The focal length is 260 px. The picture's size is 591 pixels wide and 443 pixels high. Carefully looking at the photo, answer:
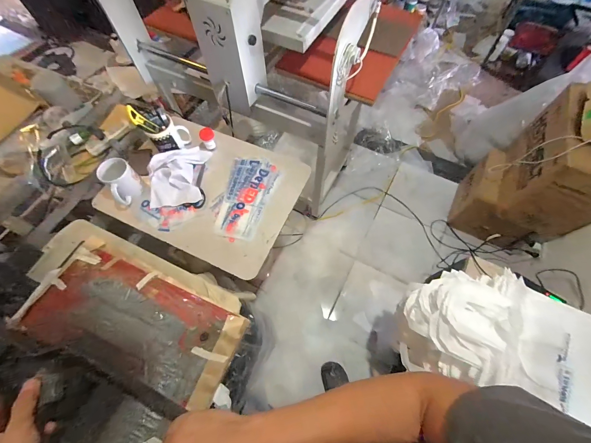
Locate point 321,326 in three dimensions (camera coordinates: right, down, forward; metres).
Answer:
(0.134, 0.541, 1.359)

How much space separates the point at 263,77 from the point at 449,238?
1305 millimetres

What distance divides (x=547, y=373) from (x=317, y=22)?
1264 millimetres

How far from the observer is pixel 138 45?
1059mm

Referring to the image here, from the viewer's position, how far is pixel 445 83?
7.088 feet

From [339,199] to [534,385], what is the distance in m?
1.188

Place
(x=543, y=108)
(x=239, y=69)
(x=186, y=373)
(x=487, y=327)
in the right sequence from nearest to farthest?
(x=186, y=373) < (x=487, y=327) < (x=239, y=69) < (x=543, y=108)

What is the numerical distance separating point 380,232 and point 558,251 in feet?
2.718

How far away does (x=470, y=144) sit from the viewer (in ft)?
5.839

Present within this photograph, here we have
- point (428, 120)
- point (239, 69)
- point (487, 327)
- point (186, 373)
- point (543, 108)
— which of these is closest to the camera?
point (186, 373)

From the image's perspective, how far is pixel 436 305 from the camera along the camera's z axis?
2.558 ft

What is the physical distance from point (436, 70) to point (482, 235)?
1.564 metres

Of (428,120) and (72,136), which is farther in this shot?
(428,120)

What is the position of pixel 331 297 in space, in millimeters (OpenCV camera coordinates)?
(190, 403, 1404)

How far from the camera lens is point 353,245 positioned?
1.497 metres

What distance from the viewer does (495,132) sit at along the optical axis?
160.0 centimetres

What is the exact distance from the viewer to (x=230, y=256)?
710 mm

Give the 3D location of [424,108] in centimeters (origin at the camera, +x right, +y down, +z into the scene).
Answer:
(103.7, -90.7, 212.3)

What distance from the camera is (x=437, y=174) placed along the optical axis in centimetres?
184.0

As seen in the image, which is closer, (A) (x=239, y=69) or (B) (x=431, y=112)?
(A) (x=239, y=69)

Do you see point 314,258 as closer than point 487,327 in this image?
No

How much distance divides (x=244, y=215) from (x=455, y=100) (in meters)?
2.207

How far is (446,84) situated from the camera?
7.095 feet
